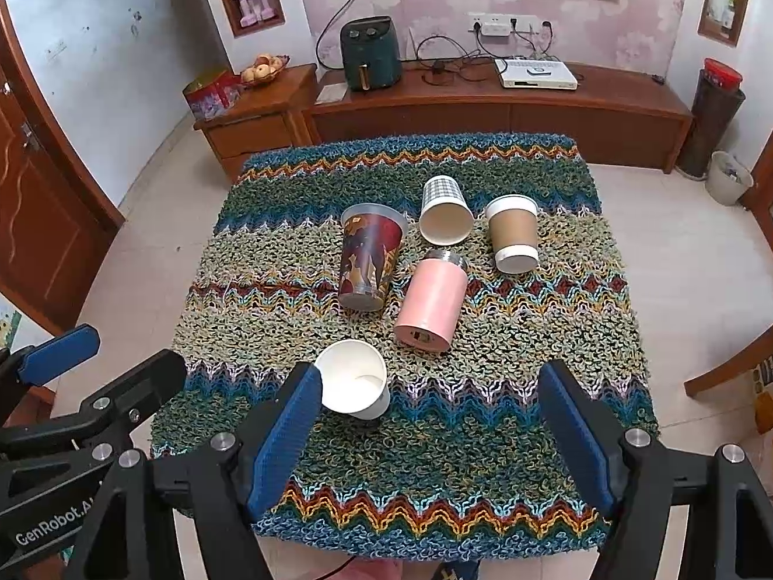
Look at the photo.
[request] The pink cup near 430,310 is the goal: which vertical direction on screen gets the white paper cup near 447,220 there?
[reply] down
[request] If the pink cup near 430,310 marks the destination, how far should the dark patterned cup near 372,229 travel left/right, up/down and forward/back as the camera sees it?
[reply] right by 6.9 centimeters; down by 9.1 centimeters; back by 5.0 centimeters
[request] Suppose the fingers open to 13 centimeters. Is the pink cup near 430,310 narrow enough to slip between them?
[reply] yes
[request] is a 3 centimeters opening between the fingers wide enough for the dark patterned cup near 372,229?
[reply] no
